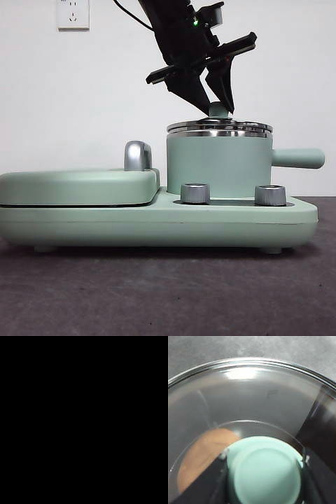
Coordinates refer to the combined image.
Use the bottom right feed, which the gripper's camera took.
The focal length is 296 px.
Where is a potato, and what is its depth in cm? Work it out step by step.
Location: (204, 452)
Edges: (176, 477), (229, 429)
Apparent size = √((229 - 176)² + (477 - 429)²) = 72 px
True size ≈ 4.0 cm
Depth = focal length · true size / apparent size = 296 · 4.0 / 72 = 16.4 cm
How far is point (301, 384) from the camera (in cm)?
17.7
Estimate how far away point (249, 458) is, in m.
0.11
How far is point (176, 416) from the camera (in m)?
0.17
